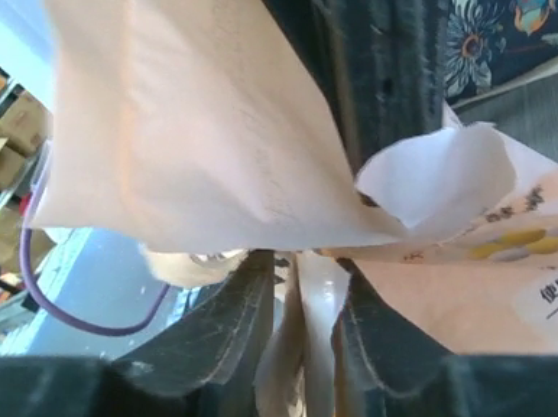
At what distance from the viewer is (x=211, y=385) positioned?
6.4 cm

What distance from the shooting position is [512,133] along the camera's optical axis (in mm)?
376

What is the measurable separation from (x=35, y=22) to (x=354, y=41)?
329 millimetres

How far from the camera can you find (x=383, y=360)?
0.253ft

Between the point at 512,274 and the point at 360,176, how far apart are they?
6.2 cm

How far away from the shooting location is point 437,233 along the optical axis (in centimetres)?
12.3

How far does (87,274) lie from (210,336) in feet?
2.480

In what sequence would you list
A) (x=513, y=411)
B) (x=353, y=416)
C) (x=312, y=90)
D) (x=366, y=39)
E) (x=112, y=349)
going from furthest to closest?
(x=112, y=349), (x=312, y=90), (x=366, y=39), (x=353, y=416), (x=513, y=411)

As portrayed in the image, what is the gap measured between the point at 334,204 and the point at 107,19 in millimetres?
62

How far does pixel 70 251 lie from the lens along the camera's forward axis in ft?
2.968

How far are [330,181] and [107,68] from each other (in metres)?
0.053

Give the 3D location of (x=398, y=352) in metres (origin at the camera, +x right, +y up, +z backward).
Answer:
(0.017, -0.021, -0.081)

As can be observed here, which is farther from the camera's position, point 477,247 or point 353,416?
point 477,247

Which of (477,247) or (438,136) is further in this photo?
(477,247)

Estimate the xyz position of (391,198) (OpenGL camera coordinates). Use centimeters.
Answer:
(2.3, 0.2, -11.2)

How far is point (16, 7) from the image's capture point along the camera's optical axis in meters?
0.360

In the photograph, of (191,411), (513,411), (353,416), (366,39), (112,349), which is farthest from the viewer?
(112,349)

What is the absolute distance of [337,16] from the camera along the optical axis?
98 mm

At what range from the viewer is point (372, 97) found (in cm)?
10.3

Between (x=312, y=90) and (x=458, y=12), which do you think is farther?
(x=458, y=12)

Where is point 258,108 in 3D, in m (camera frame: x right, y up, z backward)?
(-0.005, 0.022, -0.127)

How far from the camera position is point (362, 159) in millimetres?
108

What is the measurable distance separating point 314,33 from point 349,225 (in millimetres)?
46
